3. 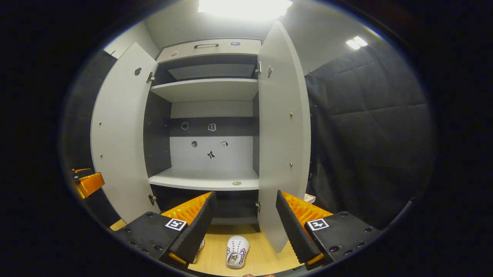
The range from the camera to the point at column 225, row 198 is 0.599 metres.
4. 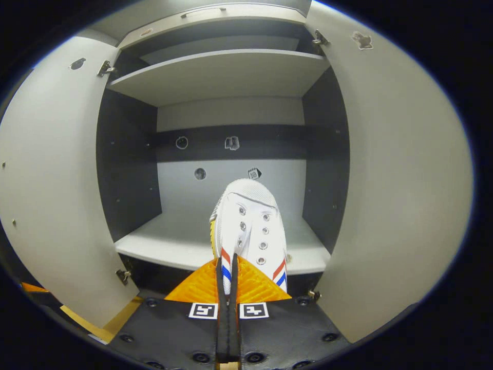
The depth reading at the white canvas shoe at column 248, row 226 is 0.167 metres.
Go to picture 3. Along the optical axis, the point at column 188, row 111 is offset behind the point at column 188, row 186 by 0.266 metres.
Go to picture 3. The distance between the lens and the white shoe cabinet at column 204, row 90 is 0.505 metres.
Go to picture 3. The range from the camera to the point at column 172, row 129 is 0.625 metres.
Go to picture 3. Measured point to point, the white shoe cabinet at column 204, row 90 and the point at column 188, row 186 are 0.471 metres apart.
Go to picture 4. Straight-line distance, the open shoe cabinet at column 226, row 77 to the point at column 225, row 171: 0.315 metres.
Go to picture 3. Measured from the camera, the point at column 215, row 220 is 0.402 metres away.
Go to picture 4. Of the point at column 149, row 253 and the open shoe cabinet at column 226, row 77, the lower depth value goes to the point at column 149, row 253.
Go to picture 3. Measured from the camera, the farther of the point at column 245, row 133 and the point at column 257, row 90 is the point at column 245, row 133.
